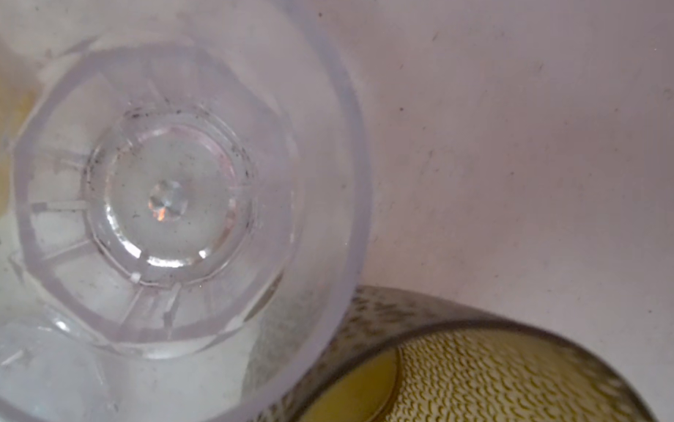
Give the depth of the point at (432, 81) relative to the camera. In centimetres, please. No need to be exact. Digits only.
19
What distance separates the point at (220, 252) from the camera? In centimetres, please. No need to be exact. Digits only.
17
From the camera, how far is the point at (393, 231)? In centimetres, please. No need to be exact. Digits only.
18
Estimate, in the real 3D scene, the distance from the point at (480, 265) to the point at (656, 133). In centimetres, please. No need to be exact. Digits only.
8
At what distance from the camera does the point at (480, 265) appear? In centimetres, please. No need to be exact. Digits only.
19
